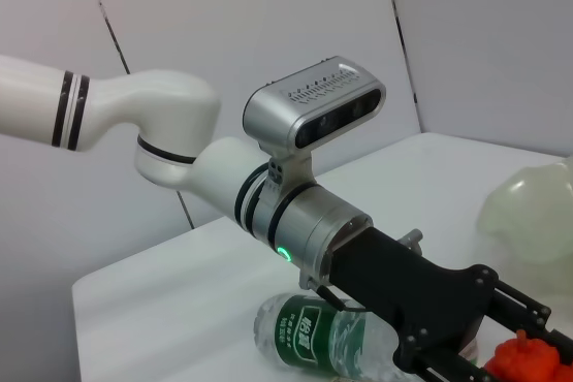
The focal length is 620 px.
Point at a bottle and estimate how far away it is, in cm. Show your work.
Position in the image: (301, 332)
Opposite edges: (332, 373), (344, 311)
Size in the image = sqrt((344 - 332)^2 + (373 - 311)^2) = 63 px
Real size ≈ 4.8 cm
Distance = focal length * real size / size in the image = 620 * 4.8 / 63 = 47.2 cm
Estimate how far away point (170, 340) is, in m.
0.641
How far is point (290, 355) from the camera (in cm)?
49.2
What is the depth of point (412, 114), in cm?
101.5
